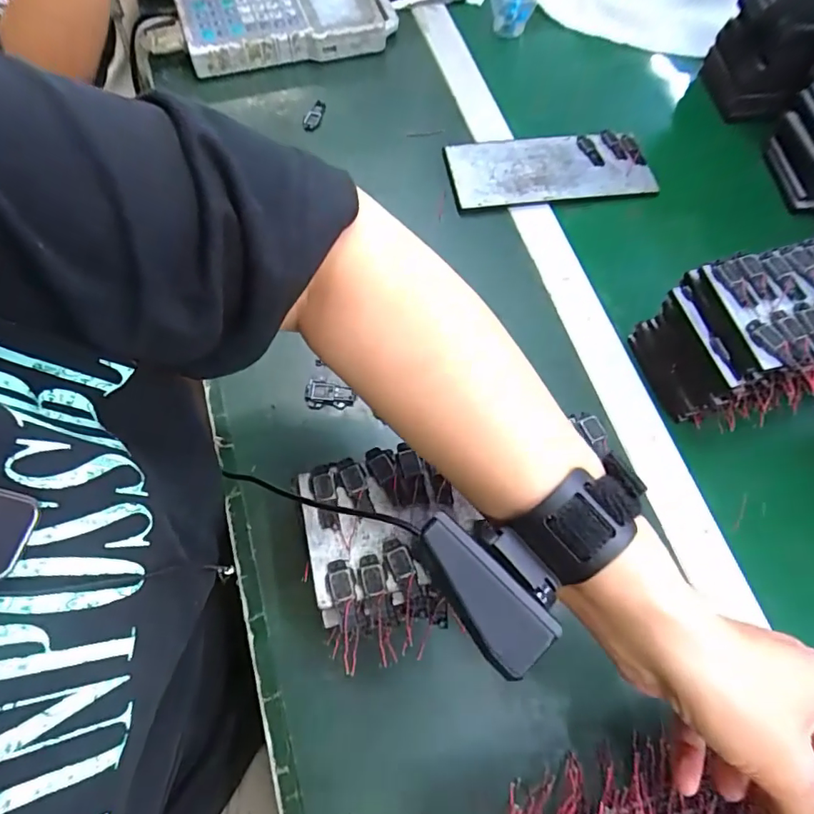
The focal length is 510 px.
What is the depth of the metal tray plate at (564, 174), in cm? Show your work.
Edge pixels: (450, 178), (644, 160)
Actual size ~ 19.1 cm
Size in the image = sqrt((644 - 450)**2 + (178 - 160)**2) = 195 px
Depth = focal length * actual size / size in the image = 510 * 19.1 / 195 = 50.0 cm
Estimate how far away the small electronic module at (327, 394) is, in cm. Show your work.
Edge pixels: (304, 394), (356, 395)
Actual size ~ 4.1 cm
Size in the image = sqrt((356 - 304)**2 + (395 - 394)**2) = 52 px
Depth = focal length * actual size / size in the image = 510 * 4.1 / 52 = 40.2 cm
